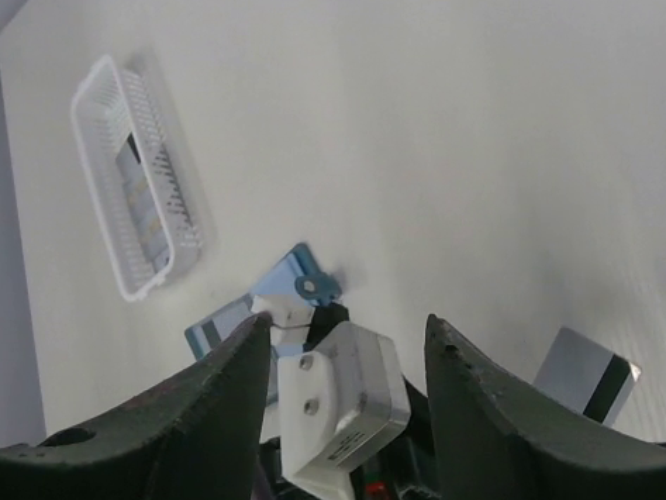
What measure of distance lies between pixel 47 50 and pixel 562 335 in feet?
2.61

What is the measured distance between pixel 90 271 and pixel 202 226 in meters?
0.23

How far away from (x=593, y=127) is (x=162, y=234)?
0.45 meters

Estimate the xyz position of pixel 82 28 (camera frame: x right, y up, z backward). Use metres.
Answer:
(-0.330, 0.292, -0.742)

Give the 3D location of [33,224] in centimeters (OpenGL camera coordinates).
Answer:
(-43.9, 3.7, -82.7)

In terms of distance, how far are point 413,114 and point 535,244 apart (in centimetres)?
13.8

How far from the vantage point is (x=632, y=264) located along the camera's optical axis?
0.33 meters

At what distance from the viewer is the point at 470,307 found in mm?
393

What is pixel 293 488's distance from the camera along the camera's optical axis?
25.1 centimetres

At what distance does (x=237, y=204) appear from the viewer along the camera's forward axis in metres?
0.55

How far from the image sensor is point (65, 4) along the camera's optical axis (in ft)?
2.53

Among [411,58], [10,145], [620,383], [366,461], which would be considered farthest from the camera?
[10,145]

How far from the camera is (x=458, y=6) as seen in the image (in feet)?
1.31

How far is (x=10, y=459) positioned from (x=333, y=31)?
47.8 cm

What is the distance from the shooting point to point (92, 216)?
2.365ft

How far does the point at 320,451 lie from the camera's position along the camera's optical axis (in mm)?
190

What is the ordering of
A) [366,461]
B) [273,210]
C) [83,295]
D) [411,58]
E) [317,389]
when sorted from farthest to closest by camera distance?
[83,295] > [273,210] > [411,58] > [366,461] > [317,389]

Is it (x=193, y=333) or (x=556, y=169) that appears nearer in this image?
(x=556, y=169)

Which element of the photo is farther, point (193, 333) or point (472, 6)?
point (193, 333)

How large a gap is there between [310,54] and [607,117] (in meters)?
0.26

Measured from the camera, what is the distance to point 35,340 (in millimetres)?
822

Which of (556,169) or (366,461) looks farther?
(556,169)

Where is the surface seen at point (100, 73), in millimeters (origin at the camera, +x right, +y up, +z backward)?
(-266, 202, -644)
